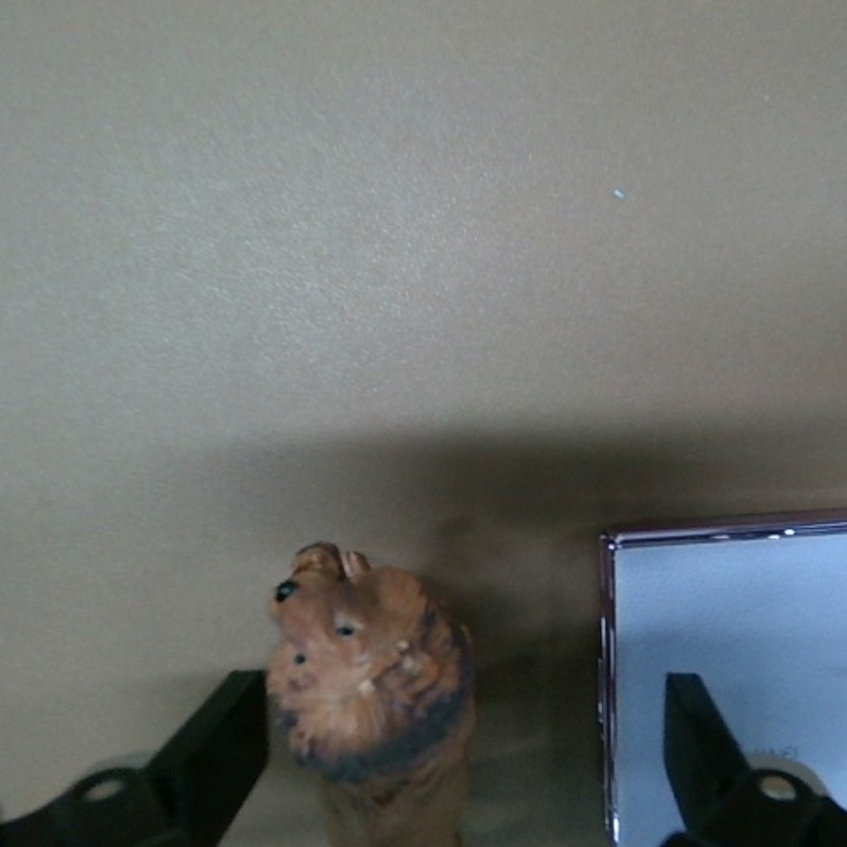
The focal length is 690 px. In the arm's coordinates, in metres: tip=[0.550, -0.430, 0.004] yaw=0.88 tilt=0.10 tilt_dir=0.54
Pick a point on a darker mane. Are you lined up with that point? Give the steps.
Darker mane: pixel (374, 759)
Spot straight below the gripper: (467, 689)
Error right in the picture ≈ -0.016 m
Error up in the picture ≈ 0.015 m (measured in the arm's xy plane; from this camera angle, the point appears below the landing spot)
Picture right, in the arm's axes = (cos(yaw), sin(yaw)) = (cos(0.88), sin(0.88)) = (0.637, 0.771)
Picture up, in the arm's axes = (-sin(yaw), cos(yaw)) = (-0.771, 0.637)
Move = error right * picture right + error up * picture up = -0.016 * (0.637, 0.771) + 0.015 * (-0.771, 0.637) = (-0.022, -0.003) m
Goal = tip + move = (0.550, -0.430) + (-0.022, -0.003) = (0.528, -0.433) m
Length of the move = sqrt((-0.022)^2 + (-0.003)^2) = 0.022 m
Lined up (within 0.02 m)? 0.022 >= 0.02, so no
